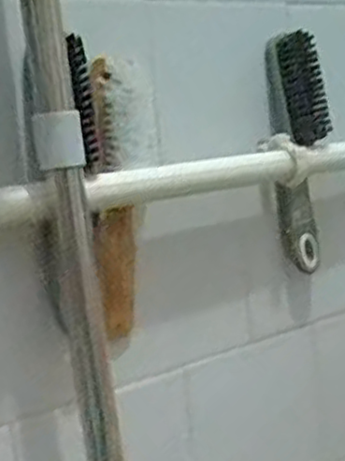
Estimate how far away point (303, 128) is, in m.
0.651
